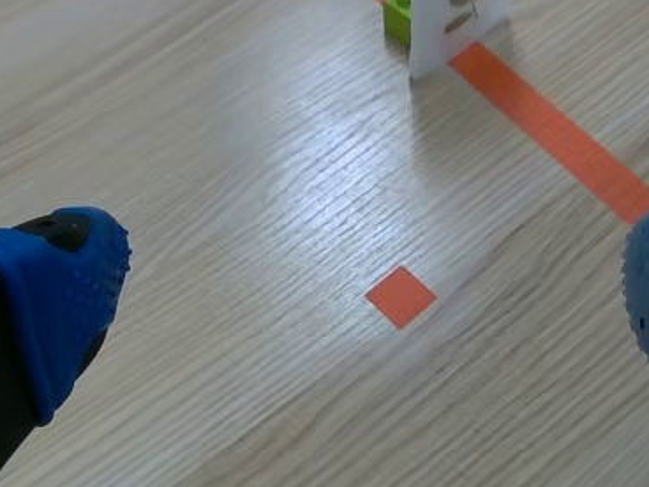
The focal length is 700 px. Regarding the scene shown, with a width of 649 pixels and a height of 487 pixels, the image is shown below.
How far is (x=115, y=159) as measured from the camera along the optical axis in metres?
0.315

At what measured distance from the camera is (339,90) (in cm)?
32.0

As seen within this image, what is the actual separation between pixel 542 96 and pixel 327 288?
132mm

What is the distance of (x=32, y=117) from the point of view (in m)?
0.328

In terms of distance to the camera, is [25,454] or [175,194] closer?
[25,454]

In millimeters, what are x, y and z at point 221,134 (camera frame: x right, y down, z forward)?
(-47, -50, 315)

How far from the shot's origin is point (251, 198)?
30.1cm

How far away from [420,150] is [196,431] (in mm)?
148

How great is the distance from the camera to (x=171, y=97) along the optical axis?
326 mm

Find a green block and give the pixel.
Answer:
(399, 13)

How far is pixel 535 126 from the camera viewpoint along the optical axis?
0.303 meters

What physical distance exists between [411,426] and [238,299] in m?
0.084

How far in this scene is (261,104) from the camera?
0.320m

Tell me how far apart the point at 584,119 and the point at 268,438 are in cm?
19.0

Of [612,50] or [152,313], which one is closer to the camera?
[152,313]

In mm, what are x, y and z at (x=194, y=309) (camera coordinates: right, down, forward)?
(-52, 27, 282)

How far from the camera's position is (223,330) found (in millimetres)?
277

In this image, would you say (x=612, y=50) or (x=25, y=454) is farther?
(x=612, y=50)
